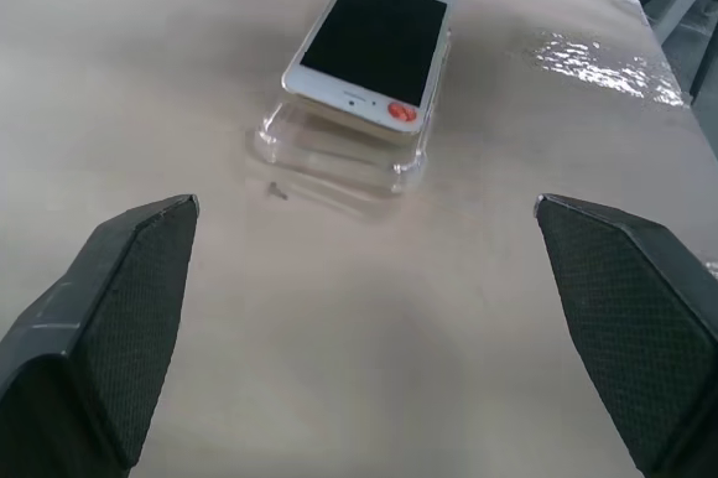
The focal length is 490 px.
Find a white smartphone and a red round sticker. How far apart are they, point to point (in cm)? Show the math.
White smartphone: at (367, 66), depth ~ 19.1 cm
Red round sticker: at (402, 113), depth ~ 17.7 cm
Offset across the image ~ 2.4 cm
Depth offset = 19.1 - 17.7 = 1.4 cm
Total distance = sqrt(offset across the image**2 + depth offset**2) = sqrt(2.4**2 + 1.4**2) = 2.8 cm
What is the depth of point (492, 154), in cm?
19.2
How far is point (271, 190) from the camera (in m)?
0.163
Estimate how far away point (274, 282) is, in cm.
13.6
